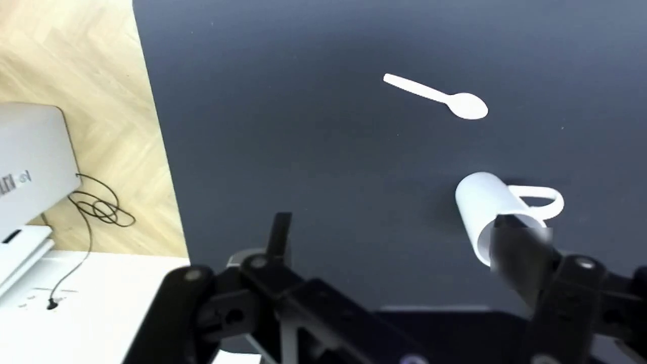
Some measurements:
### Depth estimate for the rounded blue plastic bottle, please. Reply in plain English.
I don't see any rounded blue plastic bottle in this image.

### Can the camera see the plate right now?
no

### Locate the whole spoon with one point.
<468, 106>

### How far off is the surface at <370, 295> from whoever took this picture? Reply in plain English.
Around 68.3 cm.

